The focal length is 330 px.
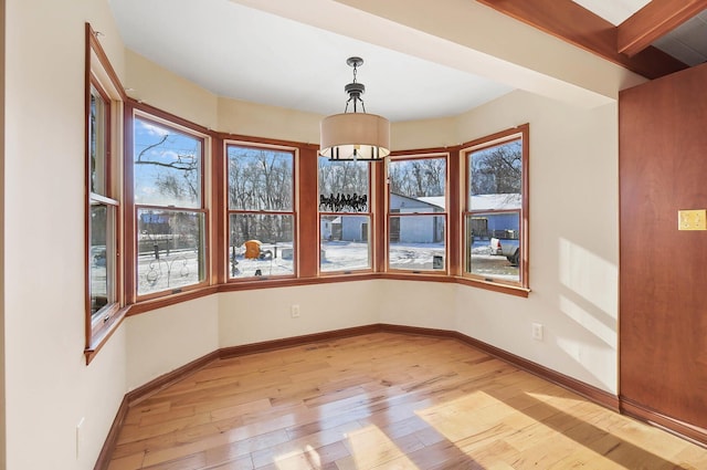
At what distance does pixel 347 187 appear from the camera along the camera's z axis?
13.1 ft

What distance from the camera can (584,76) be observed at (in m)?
2.18

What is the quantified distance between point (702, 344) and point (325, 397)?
8.01ft

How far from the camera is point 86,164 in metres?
1.64

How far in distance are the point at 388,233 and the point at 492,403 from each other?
2134 millimetres

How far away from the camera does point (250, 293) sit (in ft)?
11.3

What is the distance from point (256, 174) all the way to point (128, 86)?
4.38ft

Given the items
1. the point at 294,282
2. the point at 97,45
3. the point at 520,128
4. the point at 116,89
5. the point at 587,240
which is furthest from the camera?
the point at 294,282

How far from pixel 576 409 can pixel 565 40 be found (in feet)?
8.18

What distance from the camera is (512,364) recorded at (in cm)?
319

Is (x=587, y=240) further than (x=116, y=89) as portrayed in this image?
Yes

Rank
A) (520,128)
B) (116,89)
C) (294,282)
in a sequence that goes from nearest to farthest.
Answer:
(116,89) < (520,128) < (294,282)

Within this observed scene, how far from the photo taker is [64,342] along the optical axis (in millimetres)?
1379

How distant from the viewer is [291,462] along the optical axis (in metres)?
1.87

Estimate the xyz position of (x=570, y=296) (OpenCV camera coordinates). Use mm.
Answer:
(1756, 501, 2703)

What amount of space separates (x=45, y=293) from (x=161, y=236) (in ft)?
5.47

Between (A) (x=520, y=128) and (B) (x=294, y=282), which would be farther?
(B) (x=294, y=282)

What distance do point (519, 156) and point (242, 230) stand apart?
2852 mm

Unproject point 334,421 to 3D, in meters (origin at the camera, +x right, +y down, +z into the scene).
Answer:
(-0.13, 1.26, 2.26)

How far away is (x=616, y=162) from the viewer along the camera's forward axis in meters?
2.37

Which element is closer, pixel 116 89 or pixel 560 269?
pixel 116 89

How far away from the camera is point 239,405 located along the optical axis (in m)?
2.48

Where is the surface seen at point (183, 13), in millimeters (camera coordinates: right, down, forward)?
(-1038, -1352, 2045)
